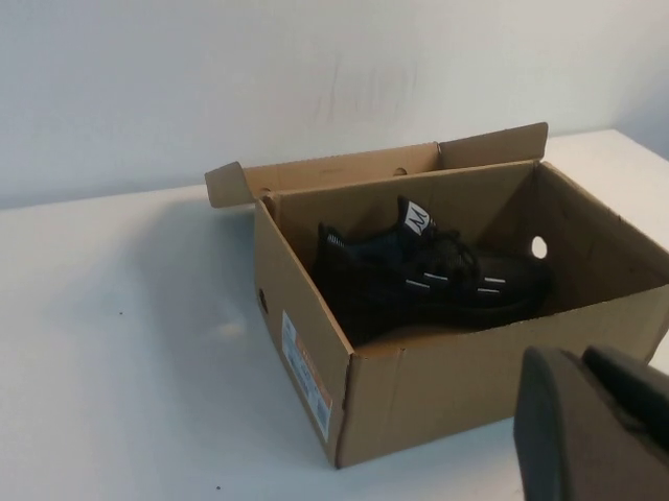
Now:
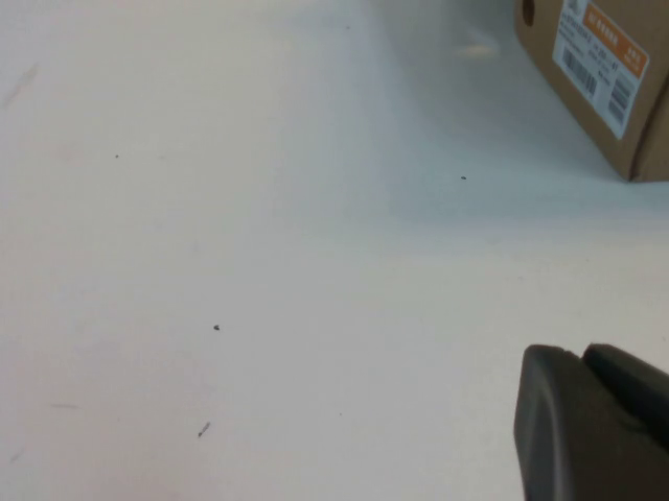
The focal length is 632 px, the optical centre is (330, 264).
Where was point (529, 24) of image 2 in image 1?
[265, 311]
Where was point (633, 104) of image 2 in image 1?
[329, 424]
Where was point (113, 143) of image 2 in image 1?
out of view
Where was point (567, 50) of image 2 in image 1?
[289, 354]
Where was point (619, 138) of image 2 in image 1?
[325, 441]
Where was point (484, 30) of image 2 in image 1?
[235, 304]
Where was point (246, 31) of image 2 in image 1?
[28, 331]
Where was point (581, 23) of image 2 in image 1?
[294, 343]
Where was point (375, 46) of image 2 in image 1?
[146, 335]
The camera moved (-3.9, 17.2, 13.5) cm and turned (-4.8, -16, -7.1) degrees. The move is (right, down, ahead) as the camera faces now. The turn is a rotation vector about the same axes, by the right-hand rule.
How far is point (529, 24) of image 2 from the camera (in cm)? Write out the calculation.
Same point in image 1: (265, 311)
Lens distortion: small
Without the rotation = (265, 311) rotated by (4.8, 16, 7.1) degrees = (440, 261)
Parallax in y = 261 - 24 = 237 px
Pixels from centre = 261 - 264 = -3 px
Depth = (focal length × move down - pixels from centre × move ahead) / parallax = (632 × 17.2 - (-3) × 13.5) / 237 = (10870.4 - (-40.5)) / 237 = 10910.9 / 237 = 46.0 cm
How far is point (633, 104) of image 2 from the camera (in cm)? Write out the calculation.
Same point in image 1: (329, 424)
Lens distortion: small
Without the rotation = (329, 424) rotated by (4.8, 16, 7.1) degrees = (491, 383)
Parallax in y = 383 - 104 = 279 px
Pixels from centre = 383 - 264 = 119 px
Depth = (focal length × move down - pixels from centre × move ahead) / parallax = (632 × 17.2 - 119 × 13.5) / 279 = (10870.4 - 1606.5) / 279 = 9263.9 / 279 = 33.2 cm
